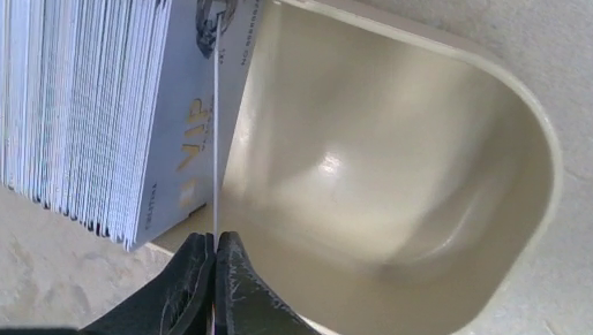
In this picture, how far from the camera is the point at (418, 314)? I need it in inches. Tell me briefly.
The range from the camera to the point at (418, 314) is 7.4 in.

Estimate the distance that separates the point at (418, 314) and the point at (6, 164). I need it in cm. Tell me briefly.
The point at (418, 314) and the point at (6, 164) are 15.8 cm apart.

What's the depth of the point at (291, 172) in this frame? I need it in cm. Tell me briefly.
The point at (291, 172) sits 20.0 cm from the camera.

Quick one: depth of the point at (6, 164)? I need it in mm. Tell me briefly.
Measured from the camera, the point at (6, 164) is 162 mm away.

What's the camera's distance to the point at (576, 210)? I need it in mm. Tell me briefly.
Measured from the camera, the point at (576, 210) is 180 mm away.

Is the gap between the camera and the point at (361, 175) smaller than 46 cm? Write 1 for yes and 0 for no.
1

